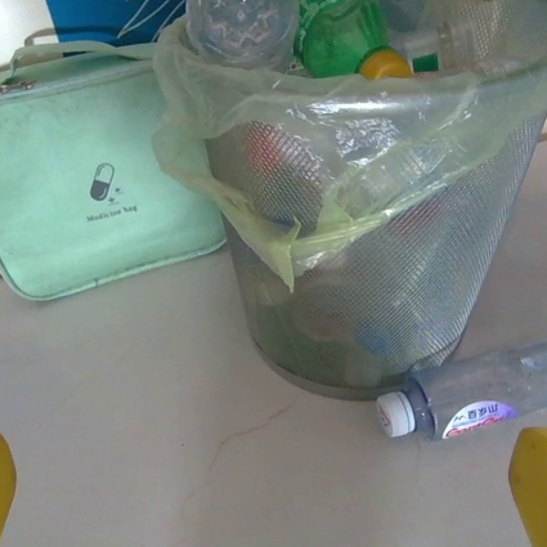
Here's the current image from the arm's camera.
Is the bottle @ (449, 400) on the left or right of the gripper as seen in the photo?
right
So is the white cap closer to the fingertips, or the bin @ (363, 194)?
the bin
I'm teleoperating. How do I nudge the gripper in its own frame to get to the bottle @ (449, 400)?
right: 14.6 cm; down: 18.3 cm; forward: 23.1 cm
